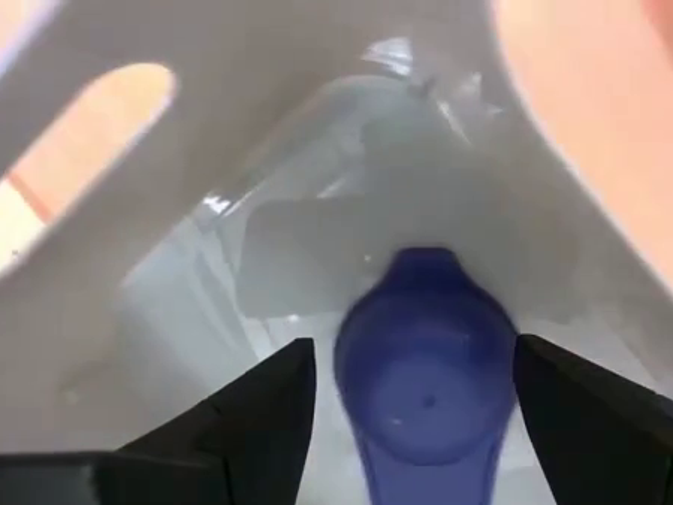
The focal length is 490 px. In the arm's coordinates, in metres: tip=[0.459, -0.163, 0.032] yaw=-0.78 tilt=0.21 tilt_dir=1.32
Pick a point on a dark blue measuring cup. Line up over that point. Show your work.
Dark blue measuring cup: pixel (423, 375)
Going straight down, the gripper lands at: (414, 344)
Error right in the image: about 0.002 m
Error up in the image: about -0.008 m
Image right, in the arm's axes = (cos(yaw), sin(yaw)) = (cos(-0.78), sin(-0.78)) = (0.711, -0.703)
Image up, in the arm's axes = (-sin(yaw), cos(yaw)) = (0.703, 0.711)
Move = error right * image right + error up * image up = 0.002 * (0.711, -0.703) + (-0.008) * (0.703, 0.711) = (-0.004, -0.007) m
New position = tip + move = (0.459, -0.163) + (-0.004, -0.007) = (0.455, -0.170) m
Length of the move = sqrt((-0.004)^2 + (-0.007)^2) = 0.008 m
Lined up already (within 0.02 m)? 0.008 < 0.02, so yes
